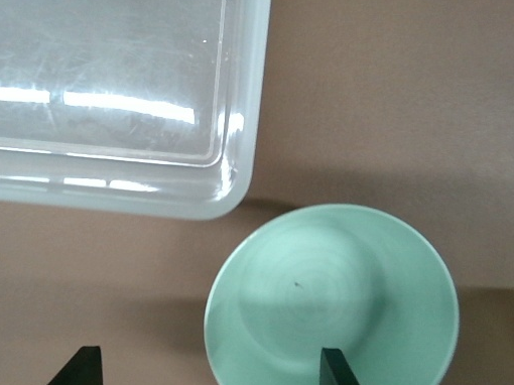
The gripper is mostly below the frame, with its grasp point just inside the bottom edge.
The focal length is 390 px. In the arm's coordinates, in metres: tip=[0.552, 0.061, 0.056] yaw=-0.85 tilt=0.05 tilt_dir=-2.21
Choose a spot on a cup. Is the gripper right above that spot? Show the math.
Cup: pixel (343, 276)
Going straight down, the gripper lands at: (213, 346)
Error right in the image ≈ 0.073 m
Error up in the image ≈ 0.024 m
Image right, in the arm's axes = (cos(yaw), sin(yaw)) = (cos(-0.85), sin(-0.85)) = (0.660, -0.751)
Image up, in the arm's axes = (-sin(yaw), cos(yaw)) = (0.751, 0.660)
Move = error right * image right + error up * image up = 0.073 * (0.660, -0.751) + 0.024 * (0.751, 0.660) = (0.066, -0.039) m
Target = tip + move = (0.552, 0.061) + (0.066, -0.039) = (0.618, 0.022) m
Distance to move = sqrt(0.066^2 + (-0.039)^2) = 0.077 m
Lined up (within 0.02 m)? 0.077 >= 0.02, so no
